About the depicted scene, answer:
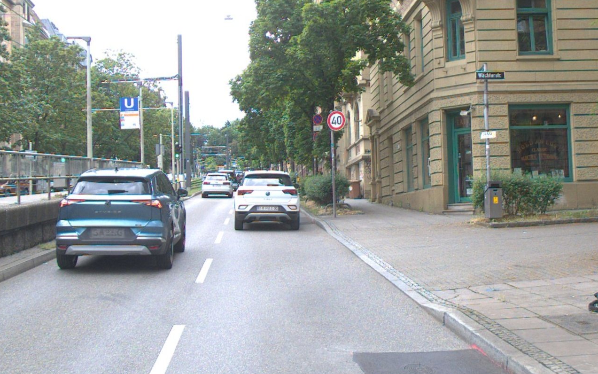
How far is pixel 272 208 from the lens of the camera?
1965 cm

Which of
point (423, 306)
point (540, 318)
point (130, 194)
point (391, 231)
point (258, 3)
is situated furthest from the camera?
point (258, 3)

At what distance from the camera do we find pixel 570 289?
885 cm

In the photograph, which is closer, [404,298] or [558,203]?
[404,298]

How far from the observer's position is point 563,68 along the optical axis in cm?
2293

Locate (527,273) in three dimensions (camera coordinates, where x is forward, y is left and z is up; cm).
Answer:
(1040, -314, -114)

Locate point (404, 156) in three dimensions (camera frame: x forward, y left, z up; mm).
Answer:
(28732, -3994, 1118)

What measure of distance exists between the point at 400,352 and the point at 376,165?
28.7 m

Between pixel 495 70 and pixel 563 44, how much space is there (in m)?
2.30

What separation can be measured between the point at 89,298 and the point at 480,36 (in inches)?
654

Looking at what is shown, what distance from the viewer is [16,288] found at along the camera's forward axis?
10.2 meters

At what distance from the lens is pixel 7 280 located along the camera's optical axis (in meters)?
10.8

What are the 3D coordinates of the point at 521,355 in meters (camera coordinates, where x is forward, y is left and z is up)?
(5.96, -1.75, -1.26)

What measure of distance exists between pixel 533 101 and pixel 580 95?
1476 millimetres

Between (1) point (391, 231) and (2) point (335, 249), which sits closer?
(2) point (335, 249)

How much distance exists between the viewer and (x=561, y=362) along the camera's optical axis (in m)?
5.57

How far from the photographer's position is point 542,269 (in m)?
10.7

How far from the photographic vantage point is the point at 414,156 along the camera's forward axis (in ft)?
95.0

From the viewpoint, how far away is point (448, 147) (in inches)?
933

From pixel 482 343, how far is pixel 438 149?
1724 centimetres

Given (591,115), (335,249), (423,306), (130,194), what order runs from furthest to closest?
(591,115) > (335,249) > (130,194) > (423,306)

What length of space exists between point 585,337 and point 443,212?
17.3m

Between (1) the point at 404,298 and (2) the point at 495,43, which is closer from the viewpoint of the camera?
(1) the point at 404,298
